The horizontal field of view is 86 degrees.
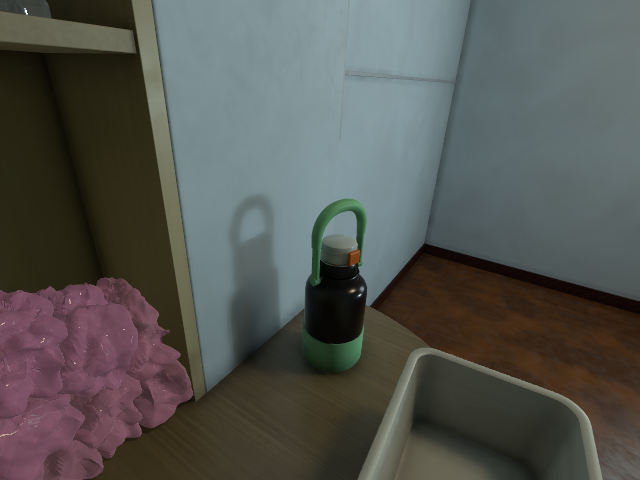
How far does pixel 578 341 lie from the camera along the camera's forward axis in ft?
5.824

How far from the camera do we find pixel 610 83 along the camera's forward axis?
5.766 ft

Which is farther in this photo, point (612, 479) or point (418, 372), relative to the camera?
point (612, 479)

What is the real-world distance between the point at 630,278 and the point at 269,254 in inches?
94.09

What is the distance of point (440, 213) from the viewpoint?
2461mm

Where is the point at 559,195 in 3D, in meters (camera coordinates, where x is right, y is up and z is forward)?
(1.433, 0.266, 2.039)

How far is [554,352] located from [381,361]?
1582 mm

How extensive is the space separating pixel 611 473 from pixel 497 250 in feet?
4.577

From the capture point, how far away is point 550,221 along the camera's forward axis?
6.921 ft

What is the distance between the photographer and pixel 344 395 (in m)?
0.509

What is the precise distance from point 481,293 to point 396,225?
0.778 metres

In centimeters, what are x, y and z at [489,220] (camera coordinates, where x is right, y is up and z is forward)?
(114.3, 13.1, 229.8)

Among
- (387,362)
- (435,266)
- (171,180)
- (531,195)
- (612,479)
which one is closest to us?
(171,180)

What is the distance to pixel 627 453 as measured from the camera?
1.233 meters

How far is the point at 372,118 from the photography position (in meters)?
1.260

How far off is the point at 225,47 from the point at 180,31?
5.8 cm

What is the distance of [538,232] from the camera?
2.165 meters

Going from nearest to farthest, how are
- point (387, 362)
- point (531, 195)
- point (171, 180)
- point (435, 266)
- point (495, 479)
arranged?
1. point (171, 180)
2. point (495, 479)
3. point (387, 362)
4. point (531, 195)
5. point (435, 266)

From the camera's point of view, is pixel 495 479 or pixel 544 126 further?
pixel 544 126

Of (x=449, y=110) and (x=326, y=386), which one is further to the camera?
(x=449, y=110)

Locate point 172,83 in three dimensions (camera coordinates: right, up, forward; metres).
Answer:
(-0.145, 0.154, 0.335)

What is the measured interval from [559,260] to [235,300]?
7.633 ft

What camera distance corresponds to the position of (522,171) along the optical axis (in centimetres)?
209.9
